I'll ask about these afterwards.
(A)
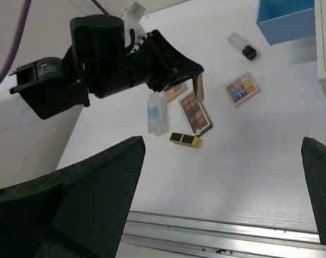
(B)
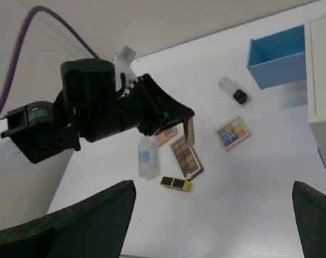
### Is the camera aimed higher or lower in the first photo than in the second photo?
Lower.

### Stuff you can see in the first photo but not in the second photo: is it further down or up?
Down.

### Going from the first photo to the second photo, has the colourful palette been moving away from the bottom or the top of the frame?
The top.

